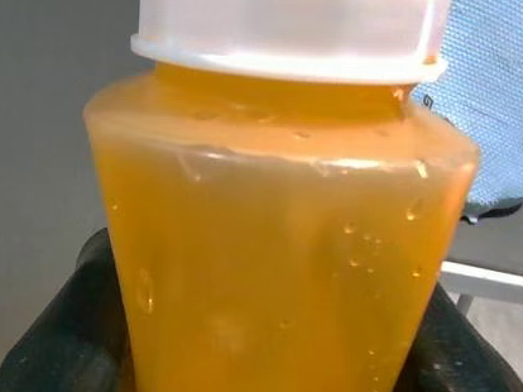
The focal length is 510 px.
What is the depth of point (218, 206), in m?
0.054
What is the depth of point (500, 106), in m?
0.633
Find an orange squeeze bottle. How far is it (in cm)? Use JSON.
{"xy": [278, 281], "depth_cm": 5.5}
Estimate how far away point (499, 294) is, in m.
0.629
